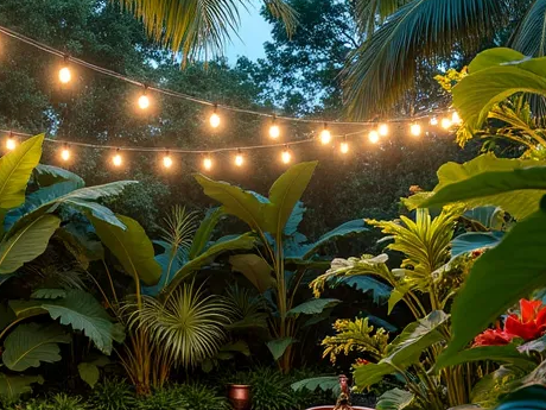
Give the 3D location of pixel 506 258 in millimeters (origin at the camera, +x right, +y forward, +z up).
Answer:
(388, 1413, -93)

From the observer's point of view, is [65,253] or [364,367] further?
[65,253]

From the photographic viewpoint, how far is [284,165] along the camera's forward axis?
35.4 ft

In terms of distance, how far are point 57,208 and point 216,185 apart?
60.8 inches

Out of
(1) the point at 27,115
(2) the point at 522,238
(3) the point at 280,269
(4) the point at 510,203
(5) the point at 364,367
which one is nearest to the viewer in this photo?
(2) the point at 522,238

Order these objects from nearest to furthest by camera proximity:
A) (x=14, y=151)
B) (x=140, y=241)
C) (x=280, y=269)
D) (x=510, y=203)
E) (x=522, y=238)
(x=522, y=238) → (x=510, y=203) → (x=14, y=151) → (x=140, y=241) → (x=280, y=269)

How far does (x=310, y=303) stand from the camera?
307 inches

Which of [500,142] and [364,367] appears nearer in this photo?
[364,367]

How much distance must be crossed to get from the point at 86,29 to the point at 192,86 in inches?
66.3

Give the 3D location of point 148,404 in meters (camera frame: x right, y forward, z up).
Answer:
(-1.06, 6.81, -1.71)

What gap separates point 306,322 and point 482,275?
24.0 ft

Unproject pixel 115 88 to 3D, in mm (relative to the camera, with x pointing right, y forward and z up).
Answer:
(-2166, 11282, 1585)

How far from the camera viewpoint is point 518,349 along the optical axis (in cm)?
248

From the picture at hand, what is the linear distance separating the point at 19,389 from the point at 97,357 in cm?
112

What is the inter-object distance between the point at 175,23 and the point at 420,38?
4.09 metres

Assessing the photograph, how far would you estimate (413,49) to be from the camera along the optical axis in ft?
28.5

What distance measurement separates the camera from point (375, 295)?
27.6 feet

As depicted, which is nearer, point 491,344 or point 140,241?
point 491,344

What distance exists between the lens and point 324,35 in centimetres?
1588

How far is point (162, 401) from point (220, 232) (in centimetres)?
364

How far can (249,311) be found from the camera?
27.7 feet

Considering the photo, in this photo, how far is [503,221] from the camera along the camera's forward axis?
4.15 meters

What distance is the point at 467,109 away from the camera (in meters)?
2.62
